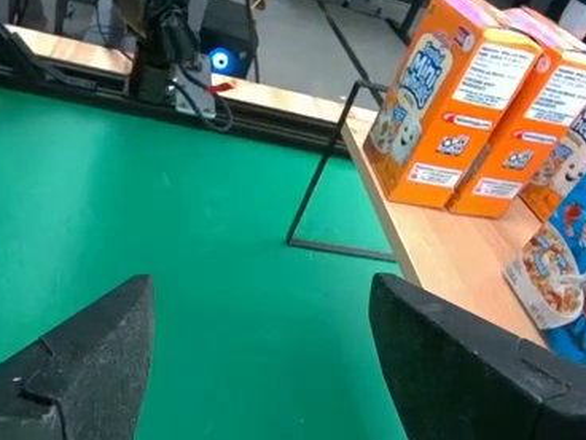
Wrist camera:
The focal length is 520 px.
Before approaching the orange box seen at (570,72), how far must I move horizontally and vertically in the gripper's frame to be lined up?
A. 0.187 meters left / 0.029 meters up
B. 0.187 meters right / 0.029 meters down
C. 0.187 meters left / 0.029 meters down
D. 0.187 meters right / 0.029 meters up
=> D.
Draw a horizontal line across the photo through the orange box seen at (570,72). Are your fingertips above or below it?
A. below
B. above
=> A.
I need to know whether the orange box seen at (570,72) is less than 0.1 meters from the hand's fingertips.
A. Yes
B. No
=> B.
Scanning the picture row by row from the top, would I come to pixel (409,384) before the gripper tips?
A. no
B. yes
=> A.
